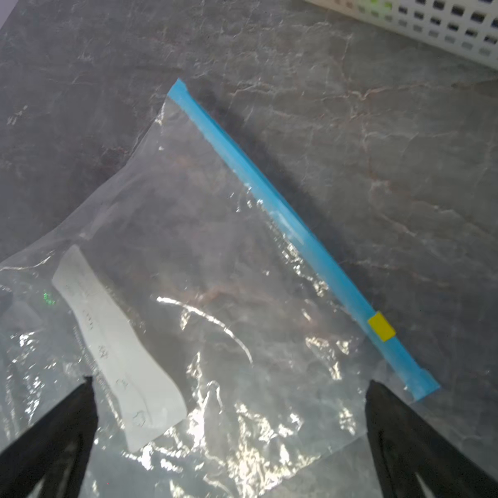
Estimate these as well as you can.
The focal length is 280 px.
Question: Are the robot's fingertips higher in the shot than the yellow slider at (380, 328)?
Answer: No.

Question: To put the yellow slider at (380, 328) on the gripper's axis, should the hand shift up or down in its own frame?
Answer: Down.

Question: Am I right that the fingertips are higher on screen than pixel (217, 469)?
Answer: Yes.

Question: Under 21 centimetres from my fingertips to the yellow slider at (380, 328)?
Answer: Yes.

